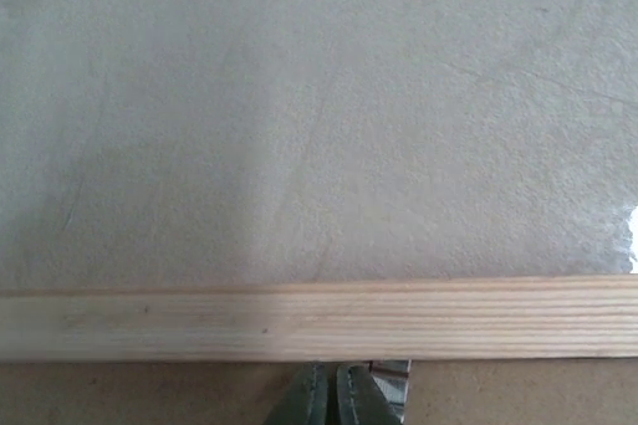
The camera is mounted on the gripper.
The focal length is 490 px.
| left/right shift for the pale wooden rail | Right: 6cm |
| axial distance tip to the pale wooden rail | 1cm |
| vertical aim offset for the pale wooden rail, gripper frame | Up: 1cm |
